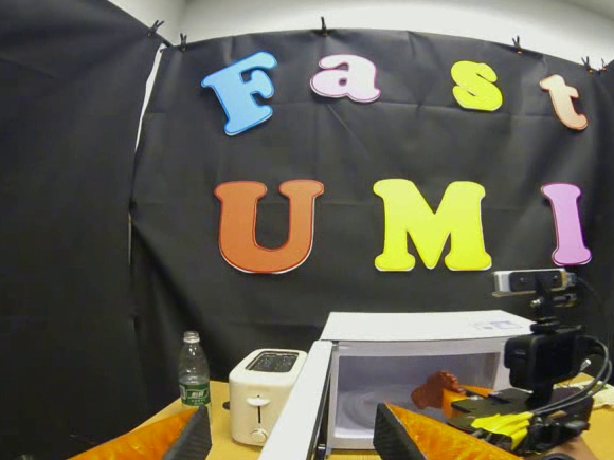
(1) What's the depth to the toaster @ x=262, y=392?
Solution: approximately 48.1 centimeters
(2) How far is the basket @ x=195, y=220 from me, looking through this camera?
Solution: I'd need a view that shows the basket, and this one doesn't.
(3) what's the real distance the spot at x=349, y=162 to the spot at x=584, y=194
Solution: approximately 83.4 centimeters
